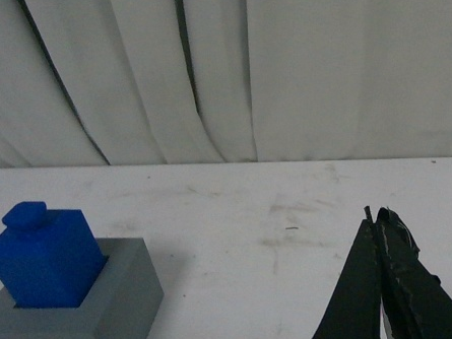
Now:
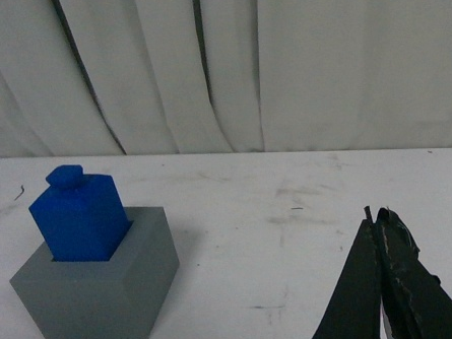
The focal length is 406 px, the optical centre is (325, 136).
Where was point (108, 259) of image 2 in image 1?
[78, 305]
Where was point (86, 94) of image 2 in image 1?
[63, 104]
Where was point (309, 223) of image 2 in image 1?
[304, 246]
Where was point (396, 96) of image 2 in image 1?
[399, 105]
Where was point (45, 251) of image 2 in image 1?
[6, 296]
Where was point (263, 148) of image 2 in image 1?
[256, 158]
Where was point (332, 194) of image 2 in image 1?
[330, 211]
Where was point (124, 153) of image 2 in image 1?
[107, 164]
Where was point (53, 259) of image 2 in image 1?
[15, 305]
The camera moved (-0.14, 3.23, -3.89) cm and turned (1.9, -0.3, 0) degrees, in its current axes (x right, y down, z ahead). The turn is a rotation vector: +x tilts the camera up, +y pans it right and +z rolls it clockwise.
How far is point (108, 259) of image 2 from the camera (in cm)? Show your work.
In image 1: (78, 305)
Lens distortion: small
With the camera's turn undone = (78, 305) rotated by (-1.9, 0.3, 0) degrees = (77, 320)
Parallax in y = 320 - 259 = 61 px
Pixels from centre = 320 - 136 = 184 px
Depth = (focal length * move down - pixels from centre * move ahead) / parallax = (406 * 3.23 - 184 * (-3.89)) / 61 = (1311.38 - (-715.76)) / 61 = 2027.14 / 61 = 33.2 cm
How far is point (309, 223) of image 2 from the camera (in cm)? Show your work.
In image 1: (304, 246)
Lens distortion: small
With the camera's turn undone = (304, 246) rotated by (-1.9, 0.3, 0) degrees = (306, 261)
Parallax in y = 261 - 223 = 38 px
Pixels from centre = 261 - 136 = 125 px
Depth = (focal length * move down - pixels from centre * move ahead) / parallax = (406 * 3.23 - 125 * (-3.89)) / 38 = (1311.38 - (-486.25)) / 38 = 1797.63 / 38 = 47.3 cm
